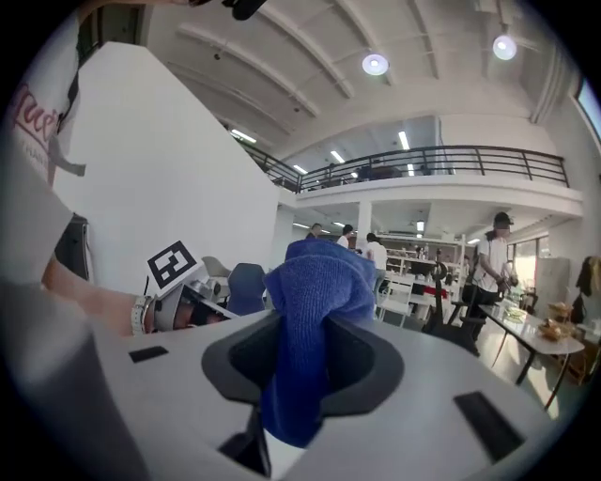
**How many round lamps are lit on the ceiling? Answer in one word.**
Two

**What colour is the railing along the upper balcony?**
The balcony railing is black.

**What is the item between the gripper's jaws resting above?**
It is above a white tabletop.

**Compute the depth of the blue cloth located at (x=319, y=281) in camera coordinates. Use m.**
0.10 meters

